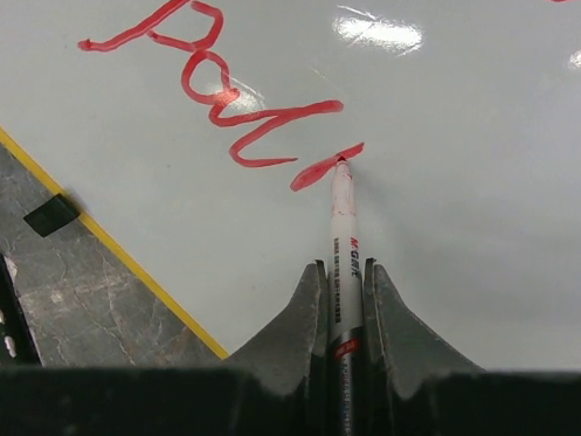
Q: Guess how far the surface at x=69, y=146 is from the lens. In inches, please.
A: Around 9.0 in.
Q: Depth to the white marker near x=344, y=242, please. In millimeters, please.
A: It's 150 mm away.
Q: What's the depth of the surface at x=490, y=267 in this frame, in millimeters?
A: I'd say 184 mm.
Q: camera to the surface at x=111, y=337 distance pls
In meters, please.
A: The depth is 0.283 m.
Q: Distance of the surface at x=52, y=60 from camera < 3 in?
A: nope
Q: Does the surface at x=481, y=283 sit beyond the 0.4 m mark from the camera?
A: nope
